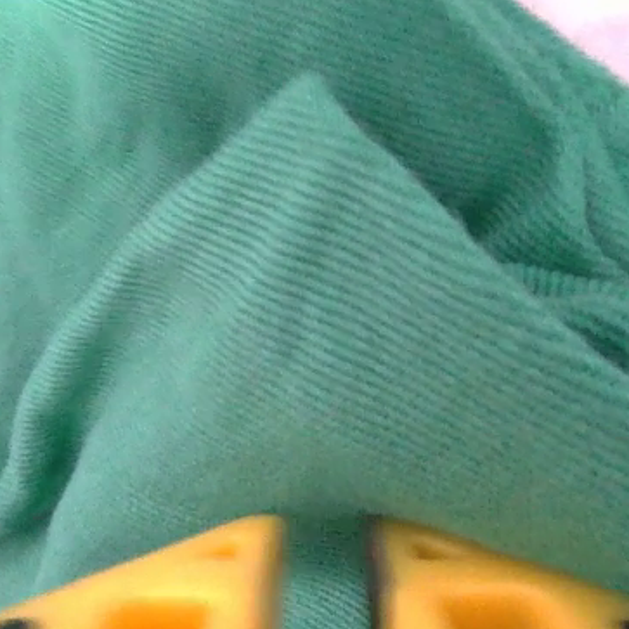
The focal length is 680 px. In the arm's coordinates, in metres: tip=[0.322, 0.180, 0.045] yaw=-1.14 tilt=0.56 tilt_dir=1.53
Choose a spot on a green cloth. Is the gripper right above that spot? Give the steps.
Green cloth: pixel (290, 302)
Going straight down, the gripper lands at: (328, 549)
Gap right in the image ≈ -0.003 m
Gap up in the image ≈ 0.035 m
Image right, in the arm's axes = (cos(yaw), sin(yaw)) = (cos(-1.14), sin(-1.14)) = (0.418, -0.909)
Image up, in the arm's axes = (-sin(yaw), cos(yaw)) = (0.909, 0.418)
Move = gap right * image right + gap up * image up = -0.003 * (0.418, -0.909) + 0.035 * (0.909, 0.418) = (0.031, 0.017) m
Goal = tip + move = (0.322, 0.180) + (0.031, 0.017) = (0.353, 0.197) m
Distance to move = sqrt(0.031^2 + 0.017^2) = 0.035 m
Lined up (within 0.02 m)? 0.035 >= 0.02, so no
